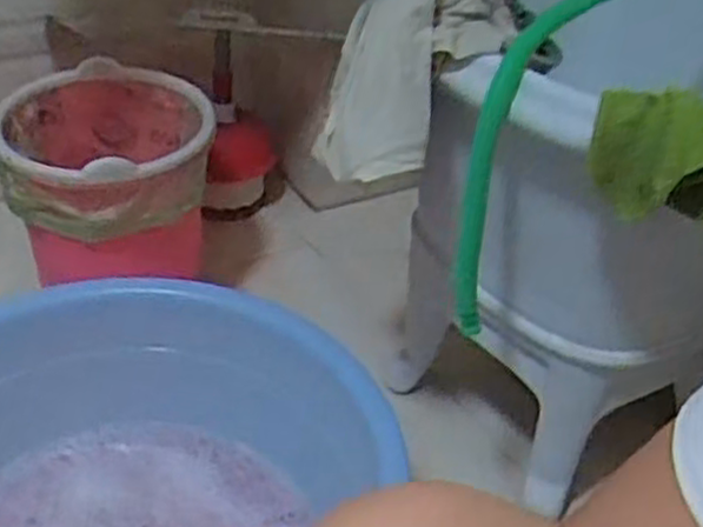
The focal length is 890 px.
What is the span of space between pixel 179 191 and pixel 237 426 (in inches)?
11.05

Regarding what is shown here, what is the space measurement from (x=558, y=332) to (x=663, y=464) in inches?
20.01

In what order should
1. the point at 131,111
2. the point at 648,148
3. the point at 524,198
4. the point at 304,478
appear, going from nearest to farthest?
the point at 648,148 → the point at 524,198 → the point at 304,478 → the point at 131,111

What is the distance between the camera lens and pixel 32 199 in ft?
3.307

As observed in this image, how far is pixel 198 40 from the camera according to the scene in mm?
1297

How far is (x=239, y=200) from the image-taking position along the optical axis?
4.645ft

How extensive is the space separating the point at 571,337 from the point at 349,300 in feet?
1.726

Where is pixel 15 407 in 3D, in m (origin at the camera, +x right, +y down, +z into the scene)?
(-0.345, 0.148, 0.911)

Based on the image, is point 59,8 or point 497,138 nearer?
point 497,138

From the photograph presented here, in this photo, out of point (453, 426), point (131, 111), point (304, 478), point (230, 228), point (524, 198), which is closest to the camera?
point (524, 198)

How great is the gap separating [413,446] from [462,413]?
0.070 metres

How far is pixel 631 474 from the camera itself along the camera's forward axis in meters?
0.329

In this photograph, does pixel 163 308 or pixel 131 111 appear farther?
pixel 131 111

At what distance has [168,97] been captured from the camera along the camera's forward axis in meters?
1.197

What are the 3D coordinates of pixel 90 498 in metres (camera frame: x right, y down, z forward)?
(-0.268, 0.241, 0.911)

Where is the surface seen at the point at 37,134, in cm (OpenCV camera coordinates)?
(-40.6, -16.7, 114.5)

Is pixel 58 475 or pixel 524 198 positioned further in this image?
pixel 58 475

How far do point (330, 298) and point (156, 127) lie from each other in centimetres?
34.5

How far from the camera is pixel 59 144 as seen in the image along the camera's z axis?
1.162 m

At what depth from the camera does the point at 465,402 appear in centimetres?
106.8

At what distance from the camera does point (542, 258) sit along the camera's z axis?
76.8cm

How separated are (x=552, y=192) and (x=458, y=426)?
16.78 inches

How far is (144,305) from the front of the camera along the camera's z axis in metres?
0.930
